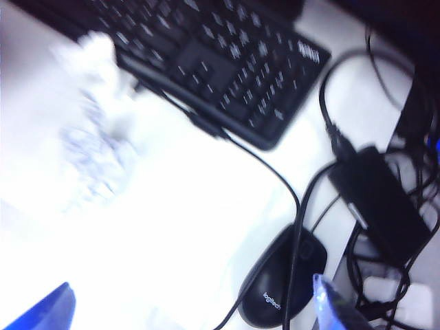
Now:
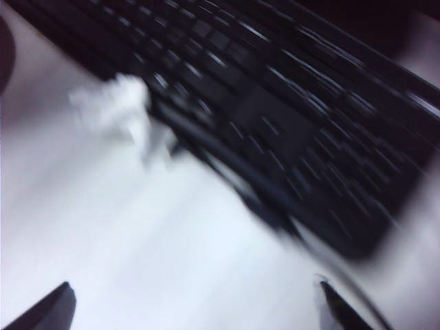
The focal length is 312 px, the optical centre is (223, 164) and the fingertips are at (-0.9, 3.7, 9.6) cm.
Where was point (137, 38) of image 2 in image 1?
[102, 9]
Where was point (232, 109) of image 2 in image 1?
[176, 56]
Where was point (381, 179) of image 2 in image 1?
[280, 99]
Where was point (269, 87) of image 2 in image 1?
[202, 41]
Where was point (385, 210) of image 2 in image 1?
[283, 117]
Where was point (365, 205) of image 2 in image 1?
[271, 115]
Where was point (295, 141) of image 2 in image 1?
[223, 76]
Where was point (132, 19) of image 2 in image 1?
out of view
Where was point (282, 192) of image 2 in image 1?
[217, 111]
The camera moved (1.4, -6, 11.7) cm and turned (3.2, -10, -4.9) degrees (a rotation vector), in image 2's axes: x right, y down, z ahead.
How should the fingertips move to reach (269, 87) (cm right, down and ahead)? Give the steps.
Same point in image 1: (202, 41)
Lens distortion: small
With the camera's turn undone = (202, 41) rotated by (-3.2, 10, 4.9) degrees = (266, 61)
Disparity in y = 61 - 87 = -26 px
Pixels from centre = 61 - 164 = -103 px
Depth = (focal length · move down - pixels from centre · move ahead) / disparity = (312 · (-6) - (-103) · 11.7) / (-26) = (-1872 - (-1205.1)) / (-26) = -666.9 / (-26) = 25.6 cm
Right of the camera = (x - centre x) · depth / focal length = (269 - 223) · 25.6 / 312 = 3.8 cm
Down from the camera = (y - centre y) · depth / focal length = (87 - 164) · 25.6 / 312 = -6.3 cm
From the fingertips = (right, down, depth) - fingertips = (3.8, -6.3, 25.6) - (-0.9, 3.7, 9.6) = (4.7, -10.0, 16.0) cm
Would closing now pinch that exact spot? no
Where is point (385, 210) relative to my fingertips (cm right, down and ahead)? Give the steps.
Same point in image 1: (283, 117)
Lens distortion: small
With the camera's turn undone = (283, 117) rotated by (-3.2, 10, 4.9) degrees = (345, 141)
Disparity in y = 141 - 210 = -69 px
Pixels from centre = 141 - 164 = -23 px
Depth = (focal length · move down - pixels from centre · move ahead) / disparity = (312 · (-6) - (-23) · 11.7) / (-69) = (-1872 - (-269.1)) / (-69) = -1602.9 / (-69) = 23.2 cm
Right of the camera = (x - centre x) · depth / focal length = (385 - 223) · 23.2 / 312 = 12.0 cm
Down from the camera = (y - centre y) · depth / focal length = (210 - 164) · 23.2 / 312 = 3.4 cm
From the fingertips = (right, down, depth) - fingertips = (12.0, 3.4, 23.2) - (-0.9, 3.7, 9.6) = (12.9, -0.3, 13.6) cm
Would closing now pinch that exact spot? no
